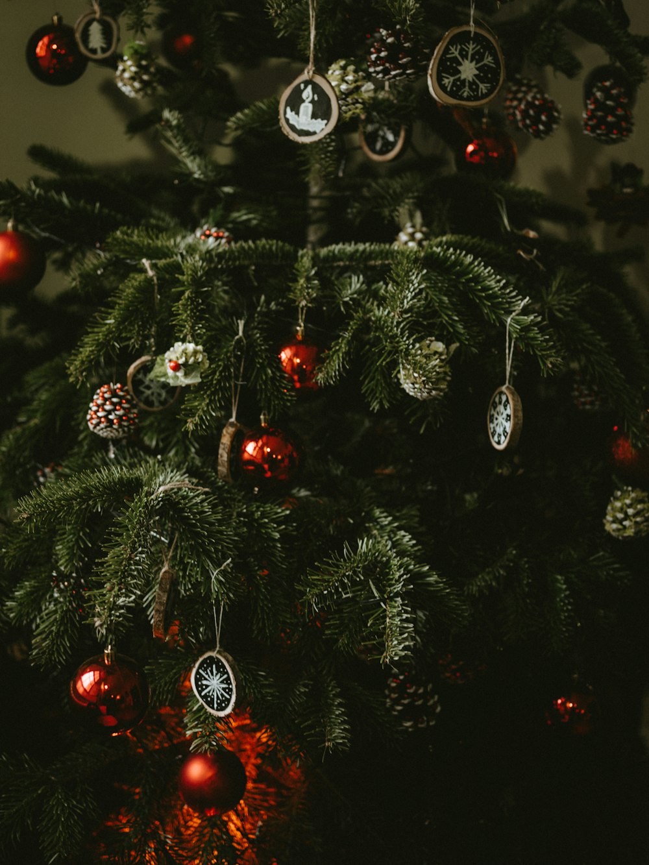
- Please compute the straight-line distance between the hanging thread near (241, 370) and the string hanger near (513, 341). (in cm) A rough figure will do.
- 22 cm
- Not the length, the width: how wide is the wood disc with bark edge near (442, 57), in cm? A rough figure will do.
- 6 cm
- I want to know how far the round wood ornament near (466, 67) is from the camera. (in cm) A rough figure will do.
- 82 cm
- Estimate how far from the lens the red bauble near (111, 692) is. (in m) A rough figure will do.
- 0.81 m
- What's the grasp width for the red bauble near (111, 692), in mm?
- 61 mm
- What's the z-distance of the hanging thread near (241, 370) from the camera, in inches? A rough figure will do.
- 34 in
